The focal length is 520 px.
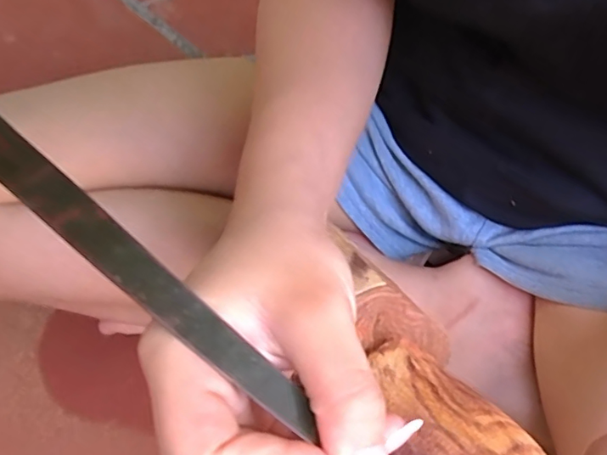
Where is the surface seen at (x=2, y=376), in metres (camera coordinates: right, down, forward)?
(-0.240, 0.123, 0.442)

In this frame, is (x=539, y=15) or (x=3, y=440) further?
(x=3, y=440)

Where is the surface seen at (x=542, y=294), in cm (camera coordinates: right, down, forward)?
(15.3, 4.4, 31.2)

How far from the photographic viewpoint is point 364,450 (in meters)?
0.14

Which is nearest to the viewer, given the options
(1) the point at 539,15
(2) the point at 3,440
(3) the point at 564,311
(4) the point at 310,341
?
(4) the point at 310,341

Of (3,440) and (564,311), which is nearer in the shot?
(564,311)

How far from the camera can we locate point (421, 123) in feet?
1.14

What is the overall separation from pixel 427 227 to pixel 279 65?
0.16 meters

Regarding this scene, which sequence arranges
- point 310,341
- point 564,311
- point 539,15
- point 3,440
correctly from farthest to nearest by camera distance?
point 3,440
point 564,311
point 539,15
point 310,341

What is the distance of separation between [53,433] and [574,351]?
14.88 inches

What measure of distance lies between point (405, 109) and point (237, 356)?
0.24 m

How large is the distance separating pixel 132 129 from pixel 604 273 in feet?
1.02

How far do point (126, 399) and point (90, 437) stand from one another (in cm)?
3.6

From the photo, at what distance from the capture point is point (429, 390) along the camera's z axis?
7.20 inches

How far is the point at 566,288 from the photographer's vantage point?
303 mm

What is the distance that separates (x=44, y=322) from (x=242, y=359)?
38.0 centimetres

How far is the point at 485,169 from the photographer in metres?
0.33

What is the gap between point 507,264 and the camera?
0.34 meters

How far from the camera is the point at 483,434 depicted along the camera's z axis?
0.536 feet

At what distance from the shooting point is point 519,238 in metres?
0.34

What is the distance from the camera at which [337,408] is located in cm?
14.3

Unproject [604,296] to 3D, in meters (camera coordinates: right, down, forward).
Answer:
(0.180, 0.042, 0.289)
